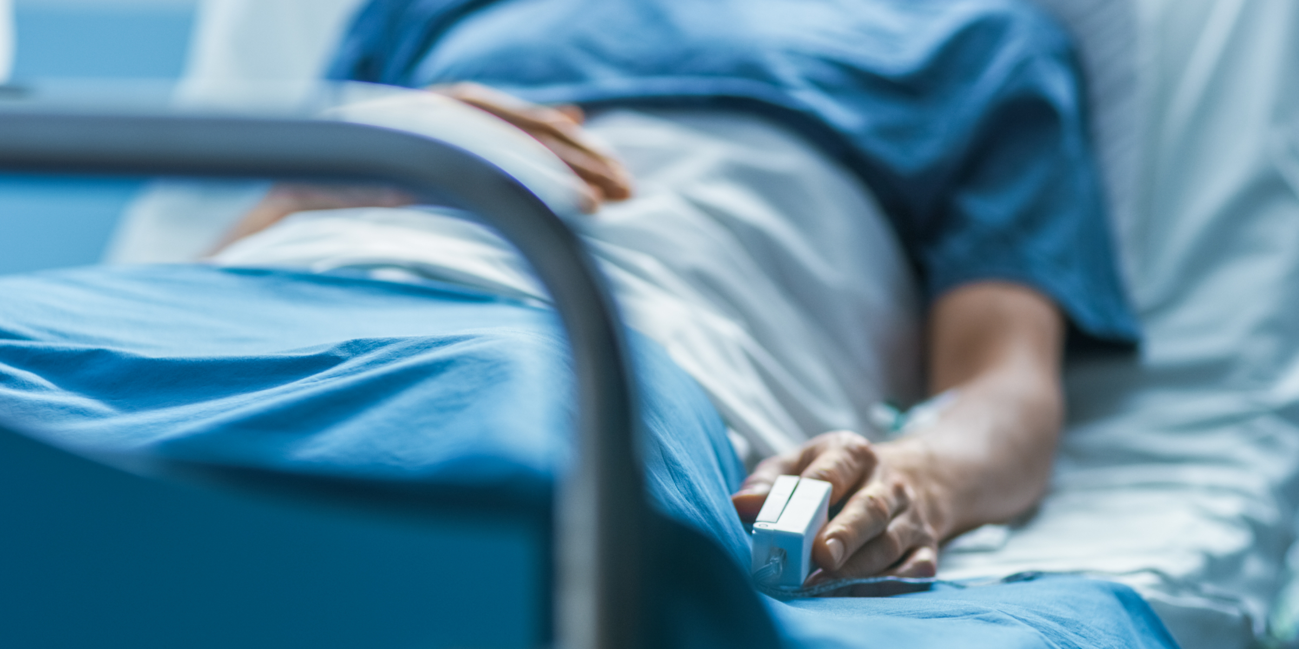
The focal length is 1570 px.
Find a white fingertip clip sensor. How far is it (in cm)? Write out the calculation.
Position in the image: (789, 530)
Edges: (771, 585), (806, 478)
Apparent size = √((806 − 771)² + (585 − 478)²) = 113 px
Actual size ≈ 5.6 cm
Depth = focal length × actual size ÷ apparent size = 1570 × 5.6 ÷ 113 = 77.8 cm
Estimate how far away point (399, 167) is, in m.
0.58
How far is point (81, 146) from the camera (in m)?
0.59
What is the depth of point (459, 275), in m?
0.92
